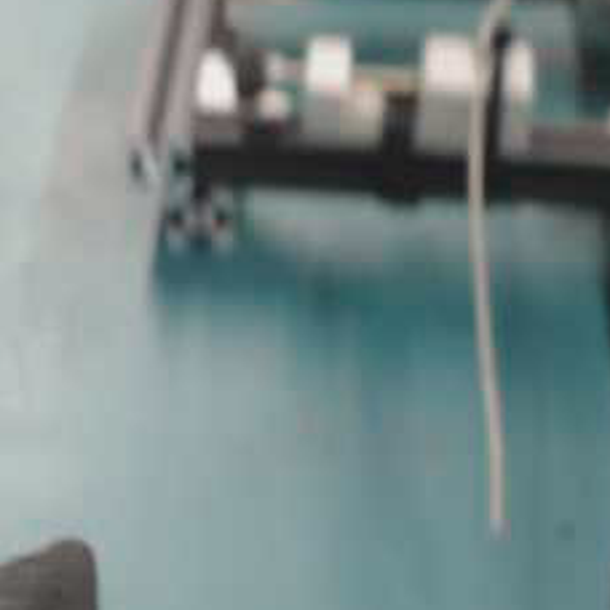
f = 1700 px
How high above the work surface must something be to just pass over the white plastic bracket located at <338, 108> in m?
0.044 m
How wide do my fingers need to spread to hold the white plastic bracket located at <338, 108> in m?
0.023 m
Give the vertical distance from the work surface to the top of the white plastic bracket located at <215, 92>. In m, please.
0.038 m
